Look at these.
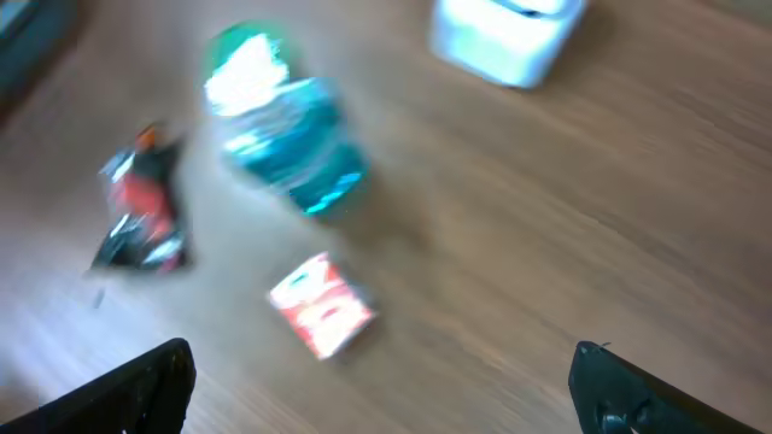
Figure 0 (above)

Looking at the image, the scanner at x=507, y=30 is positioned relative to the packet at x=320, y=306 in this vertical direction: up.
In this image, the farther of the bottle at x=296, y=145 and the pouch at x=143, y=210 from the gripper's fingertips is the pouch.
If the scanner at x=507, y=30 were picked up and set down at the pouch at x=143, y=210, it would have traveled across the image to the left.
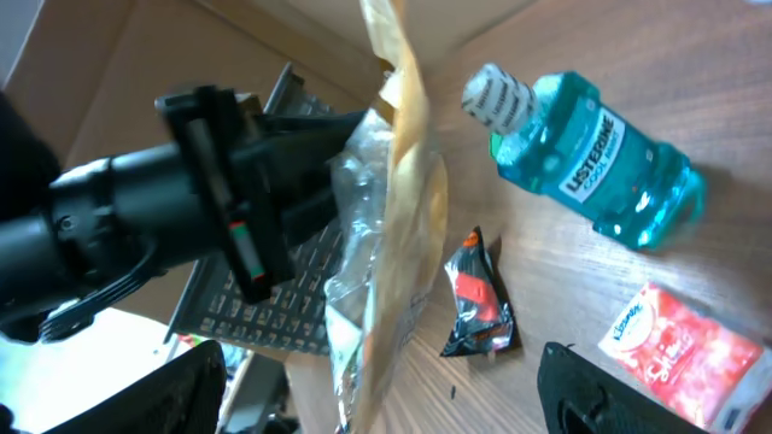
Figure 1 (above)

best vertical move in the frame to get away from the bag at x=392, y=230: down
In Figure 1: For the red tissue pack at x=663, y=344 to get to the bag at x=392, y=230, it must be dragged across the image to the left.
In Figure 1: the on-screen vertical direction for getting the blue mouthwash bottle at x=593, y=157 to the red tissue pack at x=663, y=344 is down
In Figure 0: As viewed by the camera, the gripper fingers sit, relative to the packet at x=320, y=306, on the right.
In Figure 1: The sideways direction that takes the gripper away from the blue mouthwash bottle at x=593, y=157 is left.
